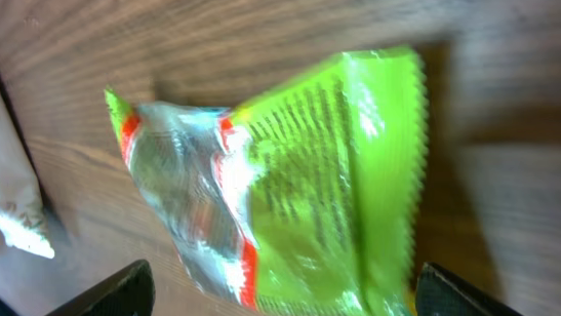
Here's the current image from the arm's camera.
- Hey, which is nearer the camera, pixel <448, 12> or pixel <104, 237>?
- Pixel <448, 12>.
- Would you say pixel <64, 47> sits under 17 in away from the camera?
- Yes.
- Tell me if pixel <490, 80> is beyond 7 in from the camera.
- No.
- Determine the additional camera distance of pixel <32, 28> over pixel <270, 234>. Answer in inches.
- 5 in.
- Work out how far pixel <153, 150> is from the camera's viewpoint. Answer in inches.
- 6 in.
